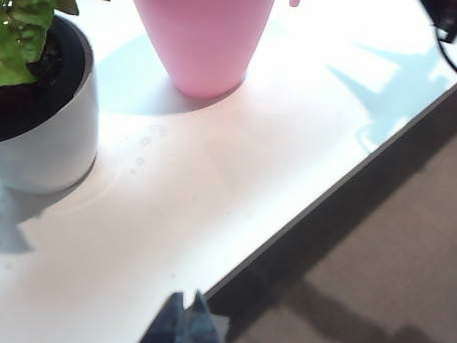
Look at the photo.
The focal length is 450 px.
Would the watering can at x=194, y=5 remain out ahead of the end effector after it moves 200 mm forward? yes
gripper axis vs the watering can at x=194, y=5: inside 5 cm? yes
